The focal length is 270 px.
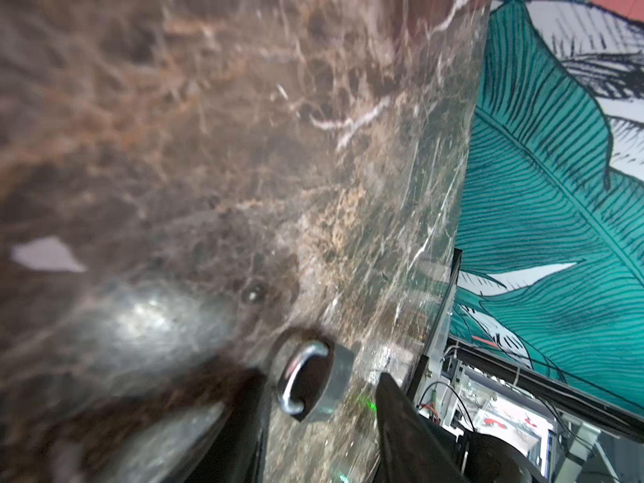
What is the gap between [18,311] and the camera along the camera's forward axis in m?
0.041

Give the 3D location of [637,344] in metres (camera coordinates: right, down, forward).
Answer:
(0.506, 0.154, 0.446)

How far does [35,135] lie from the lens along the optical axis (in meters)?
0.038

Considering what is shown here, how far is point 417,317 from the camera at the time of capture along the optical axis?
32.2 cm

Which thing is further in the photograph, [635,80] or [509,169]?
[509,169]

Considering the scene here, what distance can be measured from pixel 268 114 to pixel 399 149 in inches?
3.93

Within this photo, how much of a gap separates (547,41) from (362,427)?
1.376 feet

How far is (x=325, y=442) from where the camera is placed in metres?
0.165

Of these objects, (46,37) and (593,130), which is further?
(593,130)

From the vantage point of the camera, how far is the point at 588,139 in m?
0.327

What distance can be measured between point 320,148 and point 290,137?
0.016m

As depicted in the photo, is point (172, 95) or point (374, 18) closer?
point (172, 95)

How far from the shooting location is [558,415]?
2.042 feet

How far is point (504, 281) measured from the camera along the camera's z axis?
20.23 inches

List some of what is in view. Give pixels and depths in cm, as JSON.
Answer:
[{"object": "padlock", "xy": [338, 389], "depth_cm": 12.1}]

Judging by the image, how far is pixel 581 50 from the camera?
0.288 metres

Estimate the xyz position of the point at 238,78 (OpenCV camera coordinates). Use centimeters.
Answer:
(-1.9, -3.5, 6.1)

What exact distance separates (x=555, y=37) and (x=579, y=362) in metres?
0.544
